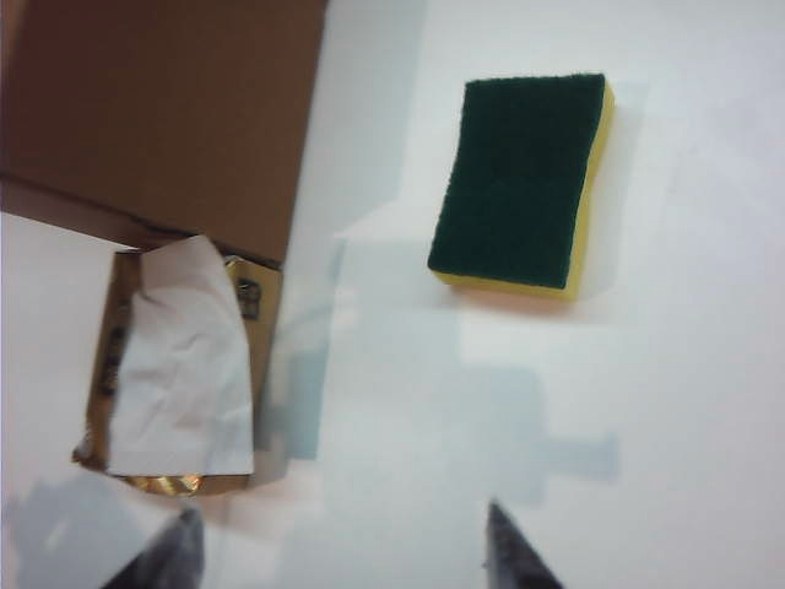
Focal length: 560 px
how far in front of the tool tip is the sponge at pixel x=523, y=184, along the approach
Measure in cm.
approx. 19.3 centimeters
Tell me which way, left or right, the TCP should go for the sponge at pixel x=523, y=184.
right
